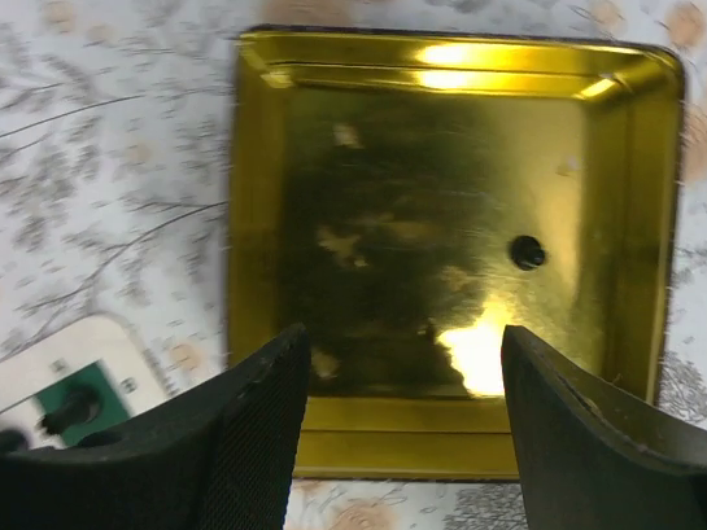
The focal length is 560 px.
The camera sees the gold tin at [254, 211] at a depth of 24 centimeters.
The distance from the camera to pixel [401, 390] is 27 centimeters.
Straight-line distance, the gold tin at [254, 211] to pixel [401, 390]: 11 centimeters.
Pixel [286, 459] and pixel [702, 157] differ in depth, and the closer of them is pixel [286, 459].
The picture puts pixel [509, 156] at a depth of 25 centimeters.
